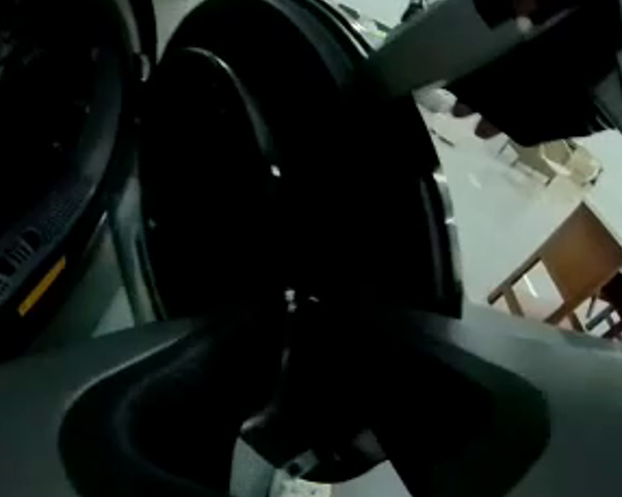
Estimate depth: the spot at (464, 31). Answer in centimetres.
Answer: 9.8 cm
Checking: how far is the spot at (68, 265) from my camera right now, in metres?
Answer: 0.426 m
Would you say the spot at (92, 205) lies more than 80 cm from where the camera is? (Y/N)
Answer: N
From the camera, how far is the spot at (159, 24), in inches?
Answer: 12.6 in
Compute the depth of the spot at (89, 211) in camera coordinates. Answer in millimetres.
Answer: 457 mm
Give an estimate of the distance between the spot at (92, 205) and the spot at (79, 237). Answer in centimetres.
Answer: 5.6 cm
